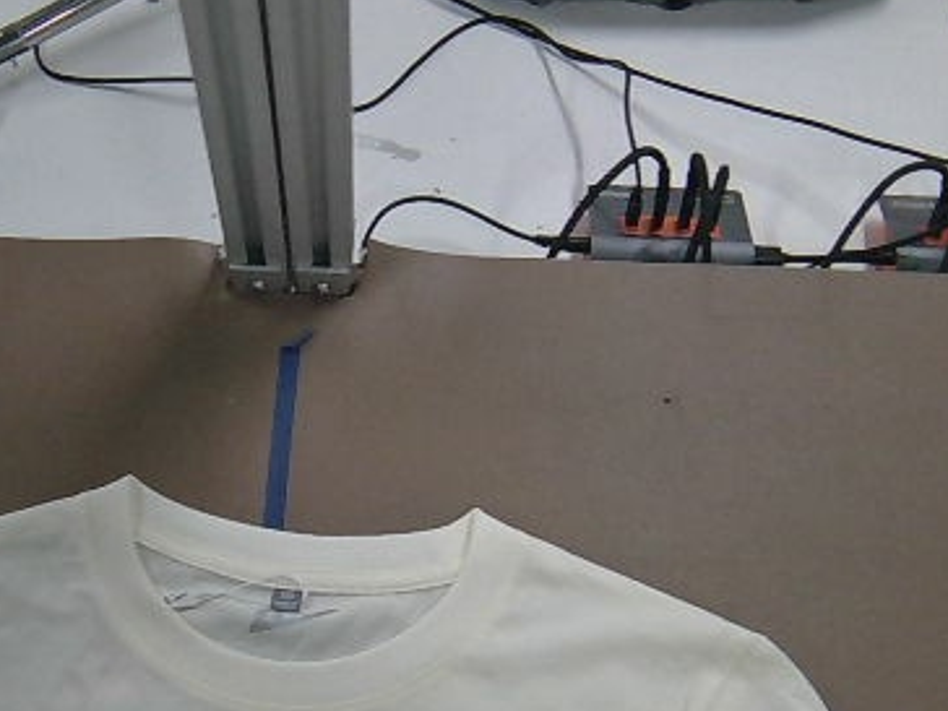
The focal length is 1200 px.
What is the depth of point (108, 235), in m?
0.716
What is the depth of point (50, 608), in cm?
50.9
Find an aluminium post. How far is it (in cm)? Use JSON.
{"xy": [272, 74], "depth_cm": 46.8}
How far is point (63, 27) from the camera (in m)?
0.748
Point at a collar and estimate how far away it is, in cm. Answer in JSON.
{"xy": [298, 618], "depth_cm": 50.6}
